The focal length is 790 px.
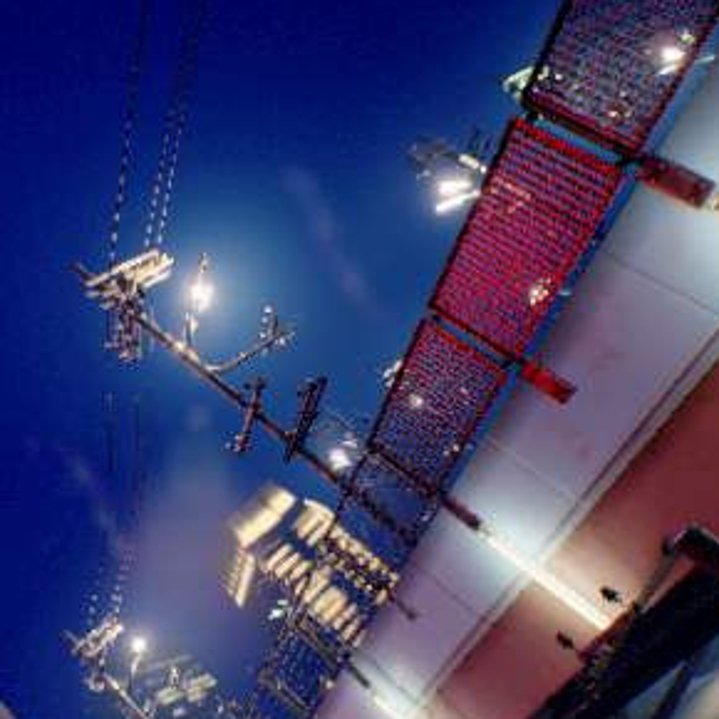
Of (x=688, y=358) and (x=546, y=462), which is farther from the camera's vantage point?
(x=546, y=462)

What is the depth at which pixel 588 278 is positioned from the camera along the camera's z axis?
8.48m

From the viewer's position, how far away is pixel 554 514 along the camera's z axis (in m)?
10.0

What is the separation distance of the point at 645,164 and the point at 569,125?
74 centimetres

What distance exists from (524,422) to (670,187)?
310 cm

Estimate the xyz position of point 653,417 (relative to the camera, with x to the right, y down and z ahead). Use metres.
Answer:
(2.83, 0.62, 8.79)

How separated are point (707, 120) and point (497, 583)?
20.7 ft

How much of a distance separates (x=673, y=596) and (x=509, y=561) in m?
4.61

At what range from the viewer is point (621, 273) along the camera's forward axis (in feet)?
27.2

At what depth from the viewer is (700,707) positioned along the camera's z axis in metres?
44.1

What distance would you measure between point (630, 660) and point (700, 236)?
9.44m

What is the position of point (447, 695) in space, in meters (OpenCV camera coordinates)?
(1.26, 5.35, 12.89)

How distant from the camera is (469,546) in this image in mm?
11076

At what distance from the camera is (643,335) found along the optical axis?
843 centimetres

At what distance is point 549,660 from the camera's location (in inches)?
441

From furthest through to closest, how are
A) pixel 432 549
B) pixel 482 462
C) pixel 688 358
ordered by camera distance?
pixel 432 549, pixel 482 462, pixel 688 358

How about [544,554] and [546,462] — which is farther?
[544,554]

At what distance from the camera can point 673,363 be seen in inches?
330

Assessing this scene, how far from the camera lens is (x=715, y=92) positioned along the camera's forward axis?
283 inches

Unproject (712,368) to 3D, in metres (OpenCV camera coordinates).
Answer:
(3.15, 0.11, 8.24)

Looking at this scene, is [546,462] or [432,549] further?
[432,549]

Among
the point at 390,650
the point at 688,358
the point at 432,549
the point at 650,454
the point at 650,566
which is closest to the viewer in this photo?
the point at 688,358

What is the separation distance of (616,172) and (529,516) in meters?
4.40
